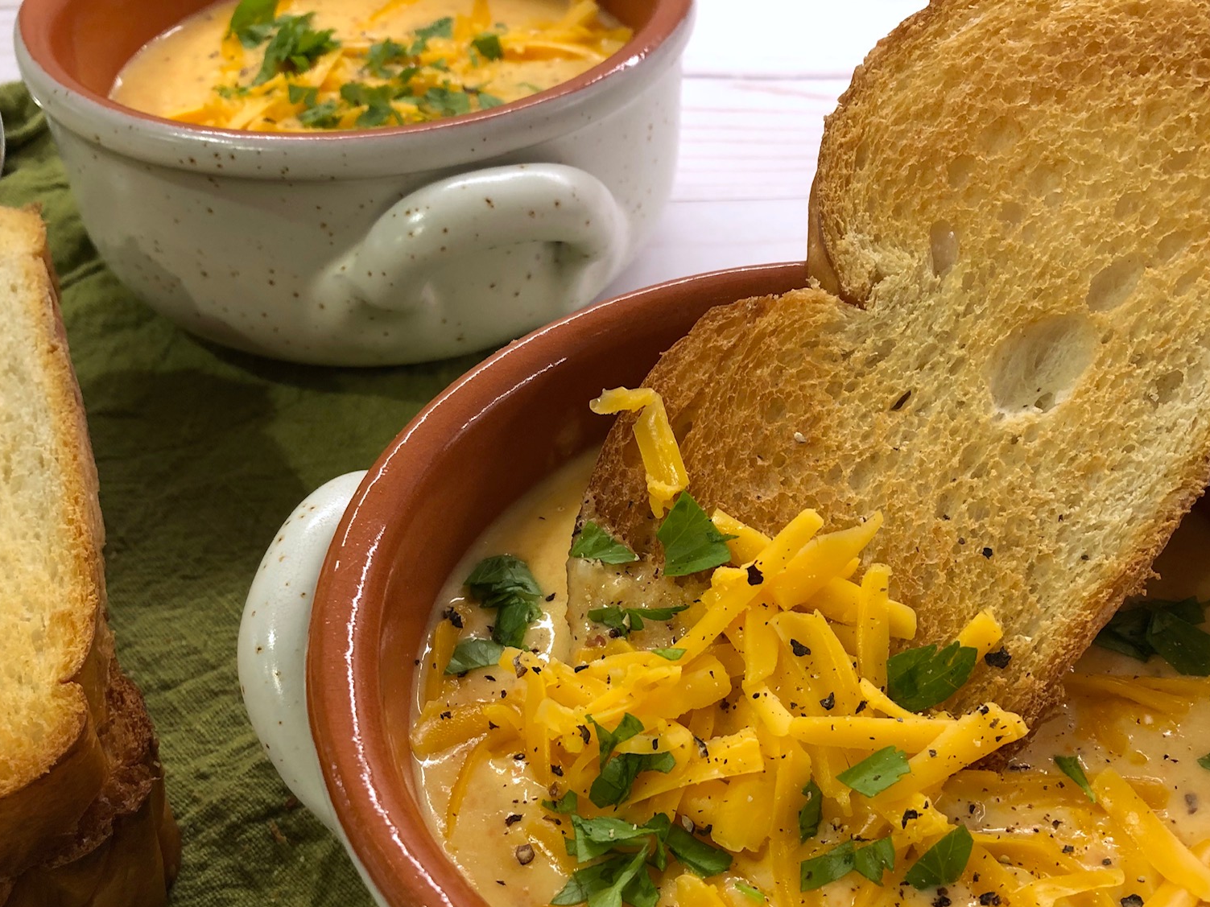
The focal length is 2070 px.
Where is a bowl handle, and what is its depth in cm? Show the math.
Position in the image: (291, 640)
Edges: (284, 782), (315, 491)
Size in pixels = sqrt((315 - 284)^2 + (782 - 491)^2) = 293 px
True size: about 4.3 cm
Distance = focal length * true size / size in pixels = 2070 * 4.3 / 293 = 30.4 cm
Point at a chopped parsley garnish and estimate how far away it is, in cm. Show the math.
Position in the image: (630, 863)
Edges: (572, 873), (728, 852)
Size in pixels = sqrt((728 - 572)^2 + (873 - 852)^2) = 157 px
True size: about 2.2 cm
Distance = focal length * true size / size in pixels = 2070 * 2.2 / 157 = 29.0 cm
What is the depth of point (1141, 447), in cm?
30.5
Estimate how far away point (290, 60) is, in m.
0.446
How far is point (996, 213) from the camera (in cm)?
31.8
